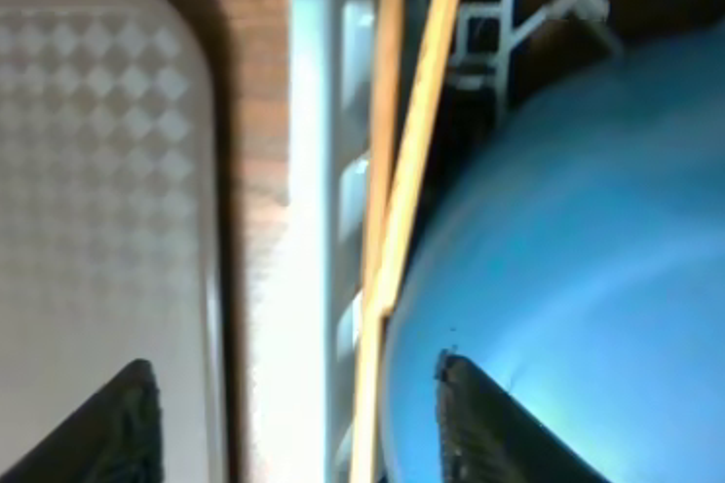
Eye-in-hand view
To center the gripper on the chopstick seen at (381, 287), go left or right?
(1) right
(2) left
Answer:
1
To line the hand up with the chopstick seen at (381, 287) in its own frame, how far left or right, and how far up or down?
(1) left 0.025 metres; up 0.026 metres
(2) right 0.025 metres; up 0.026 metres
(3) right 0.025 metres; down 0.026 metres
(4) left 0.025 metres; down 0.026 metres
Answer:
3
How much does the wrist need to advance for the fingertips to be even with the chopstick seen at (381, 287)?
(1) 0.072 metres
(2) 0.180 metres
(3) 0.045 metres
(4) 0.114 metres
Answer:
1
